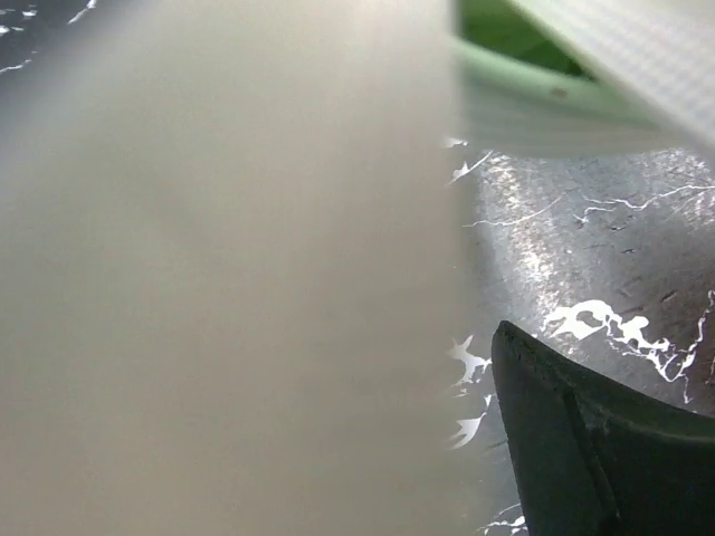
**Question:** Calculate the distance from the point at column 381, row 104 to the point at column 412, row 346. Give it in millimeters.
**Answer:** ~99 mm

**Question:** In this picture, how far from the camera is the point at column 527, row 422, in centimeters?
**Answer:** ~10.8 cm

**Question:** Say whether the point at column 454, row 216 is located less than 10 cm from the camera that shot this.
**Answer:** no

